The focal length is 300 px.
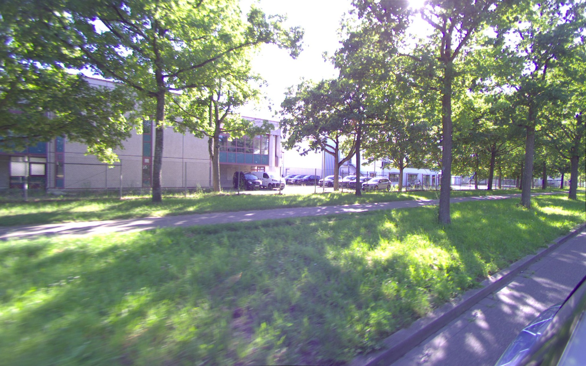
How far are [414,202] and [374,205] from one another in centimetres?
344

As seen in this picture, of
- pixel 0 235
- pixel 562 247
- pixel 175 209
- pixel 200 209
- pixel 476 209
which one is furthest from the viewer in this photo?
pixel 476 209

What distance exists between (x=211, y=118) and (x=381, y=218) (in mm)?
13670

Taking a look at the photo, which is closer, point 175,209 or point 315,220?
point 315,220

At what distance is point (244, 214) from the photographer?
9671 mm

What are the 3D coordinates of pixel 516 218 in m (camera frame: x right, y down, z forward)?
(7.58, 1.25, 10.08)

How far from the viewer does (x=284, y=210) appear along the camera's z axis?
1109 cm

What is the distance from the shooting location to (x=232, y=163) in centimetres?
3700

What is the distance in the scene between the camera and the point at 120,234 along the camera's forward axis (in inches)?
233

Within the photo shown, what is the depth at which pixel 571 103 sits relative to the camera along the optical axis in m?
13.6

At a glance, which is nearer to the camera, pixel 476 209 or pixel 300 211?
pixel 300 211

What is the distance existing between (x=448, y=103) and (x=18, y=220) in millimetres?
13271

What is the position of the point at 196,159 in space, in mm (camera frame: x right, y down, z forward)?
(-8124, -1652, 26565)

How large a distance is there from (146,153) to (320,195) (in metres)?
15.5

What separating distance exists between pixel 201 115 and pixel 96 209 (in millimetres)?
8913

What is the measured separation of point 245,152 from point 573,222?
98.2 ft

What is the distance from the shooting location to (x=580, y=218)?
10.6 m

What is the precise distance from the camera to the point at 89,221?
7600mm

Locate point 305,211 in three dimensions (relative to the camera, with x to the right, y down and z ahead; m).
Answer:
(0.58, 1.10, 10.77)

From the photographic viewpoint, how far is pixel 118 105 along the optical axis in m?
13.4

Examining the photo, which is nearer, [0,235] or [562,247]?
[0,235]

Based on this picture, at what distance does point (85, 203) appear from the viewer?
413 inches

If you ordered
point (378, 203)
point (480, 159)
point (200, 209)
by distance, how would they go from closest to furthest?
point (200, 209), point (378, 203), point (480, 159)
